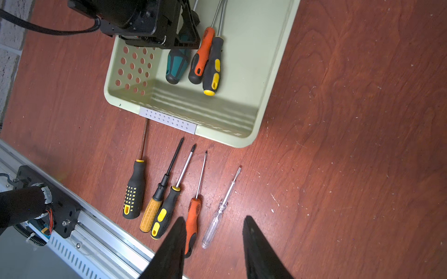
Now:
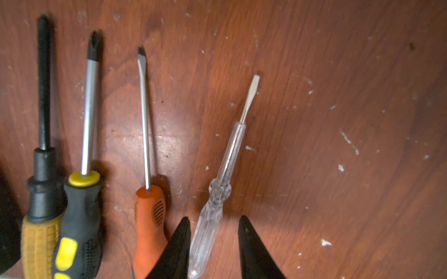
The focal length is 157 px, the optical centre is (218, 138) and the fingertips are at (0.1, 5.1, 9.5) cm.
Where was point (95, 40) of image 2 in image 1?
[194, 146]
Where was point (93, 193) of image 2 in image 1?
[177, 194]
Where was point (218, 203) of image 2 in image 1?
[219, 212]
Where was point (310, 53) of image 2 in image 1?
[259, 164]
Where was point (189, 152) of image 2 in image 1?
[213, 188]
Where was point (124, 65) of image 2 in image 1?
[200, 154]
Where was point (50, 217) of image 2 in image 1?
[159, 199]
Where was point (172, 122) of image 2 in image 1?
[210, 176]
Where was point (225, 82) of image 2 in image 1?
[230, 166]
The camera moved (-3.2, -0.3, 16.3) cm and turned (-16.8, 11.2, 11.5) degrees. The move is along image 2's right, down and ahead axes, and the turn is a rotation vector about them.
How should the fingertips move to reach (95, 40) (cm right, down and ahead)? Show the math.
Same point in image 1: (194, 146)
Lens distortion: small, but non-square pixels can throw off triangulation
Estimated depth ≈ 7.7 cm
Right of the camera ≈ -6.0 cm
Down from the camera ≈ -4.5 cm
From the fingertips = (right, down, depth) - fingertips = (-6.0, -4.5, 7.7) - (0.1, 5.1, 9.5) = (-6.1, -9.6, -1.8) cm
Between the fingers? no
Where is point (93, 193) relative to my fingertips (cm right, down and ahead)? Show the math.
Same point in image 1: (177, 194)
Lens distortion: small
Corrected for the turn = (177, 194) rotated by (16.8, -11.2, -11.5) degrees = (154, 158)
Parallax in x = 154 - 93 = 61 px
Pixels from centre = 154 - 218 = -64 px
Depth = (focal length × move right - pixels from centre × move ahead) / parallax = (157 × (-3.2) - (-64) × 16.3) / 61 = (-502.4 - (-1043.2)) / 61 = 540.8 / 61 = 8.9 cm
Right of the camera ≈ -7.1 cm
Down from the camera ≈ 2.9 cm
From the fingertips = (right, down, depth) - fingertips = (-7.1, 2.9, 8.9) - (0.1, 5.1, 9.5) = (-7.2, -2.2, -0.6) cm
Between the fingers? no
